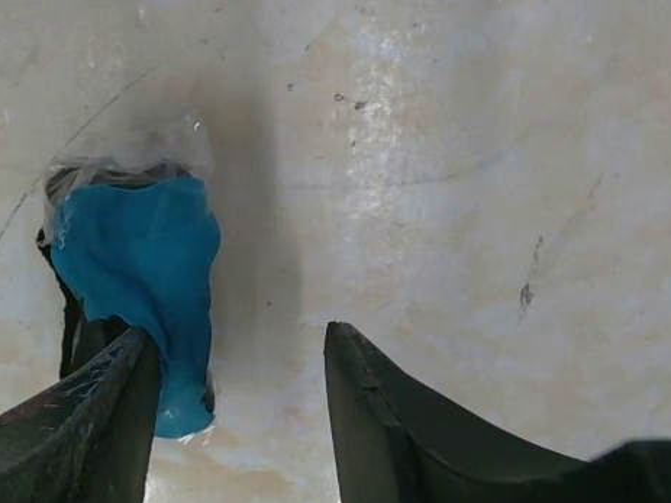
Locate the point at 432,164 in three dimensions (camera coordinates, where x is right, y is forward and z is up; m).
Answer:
(0.026, 0.174, 0.024)

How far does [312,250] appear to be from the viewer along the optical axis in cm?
17.6

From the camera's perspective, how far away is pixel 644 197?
0.189 meters

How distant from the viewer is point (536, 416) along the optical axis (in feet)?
0.686

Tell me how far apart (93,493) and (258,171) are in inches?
3.95

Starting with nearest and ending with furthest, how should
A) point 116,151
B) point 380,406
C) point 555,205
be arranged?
point 380,406, point 116,151, point 555,205

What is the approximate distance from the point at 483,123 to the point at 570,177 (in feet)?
0.101

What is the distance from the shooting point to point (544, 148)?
0.178 m

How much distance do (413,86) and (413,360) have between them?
0.265 feet

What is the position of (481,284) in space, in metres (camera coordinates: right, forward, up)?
(0.042, 0.189, -0.010)

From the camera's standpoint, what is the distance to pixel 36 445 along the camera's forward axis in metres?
0.072

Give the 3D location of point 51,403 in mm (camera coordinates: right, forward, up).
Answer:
(-42, 89, -23)

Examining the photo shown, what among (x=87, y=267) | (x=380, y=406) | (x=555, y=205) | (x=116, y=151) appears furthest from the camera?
(x=555, y=205)

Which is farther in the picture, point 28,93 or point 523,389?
point 523,389

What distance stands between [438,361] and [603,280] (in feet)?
0.178

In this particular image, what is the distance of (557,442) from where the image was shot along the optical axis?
0.214 meters

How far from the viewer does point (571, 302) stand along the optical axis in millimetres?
197

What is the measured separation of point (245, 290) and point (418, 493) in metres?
0.113

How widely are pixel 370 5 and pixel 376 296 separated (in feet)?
0.259

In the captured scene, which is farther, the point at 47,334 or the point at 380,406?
the point at 47,334

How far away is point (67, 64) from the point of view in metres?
0.147

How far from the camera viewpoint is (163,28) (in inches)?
5.88

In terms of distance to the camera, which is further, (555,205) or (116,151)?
(555,205)
